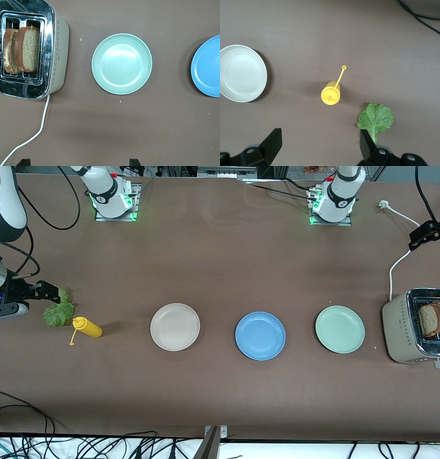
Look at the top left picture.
> right of the claw: the toaster at 60,49?
No
> 80cm forward along the gripper axis — would that still leave it short of the toaster at 60,49?
No
